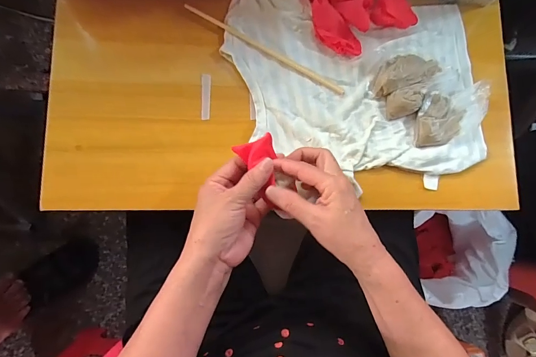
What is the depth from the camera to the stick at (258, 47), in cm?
42.0
